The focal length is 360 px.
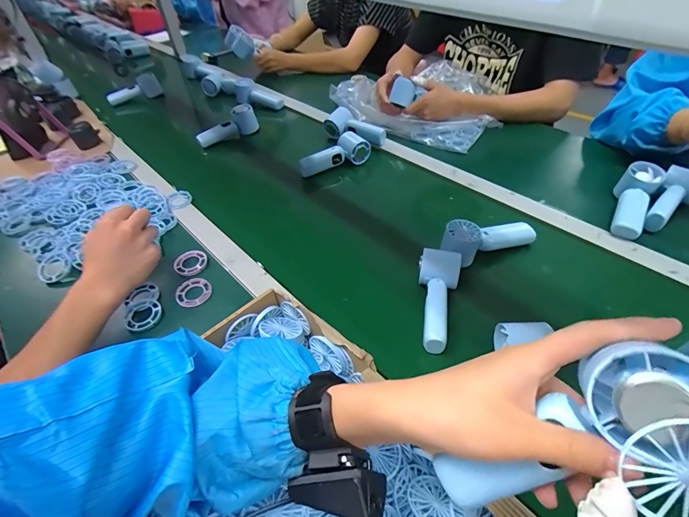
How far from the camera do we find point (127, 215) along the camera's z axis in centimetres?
48.5

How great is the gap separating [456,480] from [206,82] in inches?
43.29

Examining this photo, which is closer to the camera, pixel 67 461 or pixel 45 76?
pixel 67 461

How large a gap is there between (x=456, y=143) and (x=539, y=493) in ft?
2.41

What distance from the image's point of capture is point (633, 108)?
0.71 meters

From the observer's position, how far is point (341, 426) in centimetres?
23.8

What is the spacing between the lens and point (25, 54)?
91.5 cm

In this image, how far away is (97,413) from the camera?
227mm

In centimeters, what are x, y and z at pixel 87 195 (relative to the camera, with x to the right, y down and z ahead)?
(-48.6, -11.9, 68.3)

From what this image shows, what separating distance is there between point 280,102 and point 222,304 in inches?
25.63

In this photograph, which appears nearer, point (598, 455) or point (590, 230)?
point (598, 455)

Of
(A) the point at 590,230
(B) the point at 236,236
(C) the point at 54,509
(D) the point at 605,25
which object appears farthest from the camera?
(B) the point at 236,236

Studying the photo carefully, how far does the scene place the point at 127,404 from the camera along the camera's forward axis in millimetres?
256

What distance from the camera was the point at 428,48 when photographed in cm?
107.7

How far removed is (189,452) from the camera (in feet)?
0.82

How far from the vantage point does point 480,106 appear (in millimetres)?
842

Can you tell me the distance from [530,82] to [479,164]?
0.27 metres

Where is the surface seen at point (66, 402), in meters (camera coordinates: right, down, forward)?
(-0.172, 0.089, 0.223)

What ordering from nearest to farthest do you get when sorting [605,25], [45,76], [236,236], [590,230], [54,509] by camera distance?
1. [605,25]
2. [54,509]
3. [590,230]
4. [236,236]
5. [45,76]

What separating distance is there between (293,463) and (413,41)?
115.0 centimetres

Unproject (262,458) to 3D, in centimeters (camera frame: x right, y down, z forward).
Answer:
(-5.8, 14.2, 25.7)

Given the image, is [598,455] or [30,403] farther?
[30,403]

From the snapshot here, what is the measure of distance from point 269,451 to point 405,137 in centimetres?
76.1
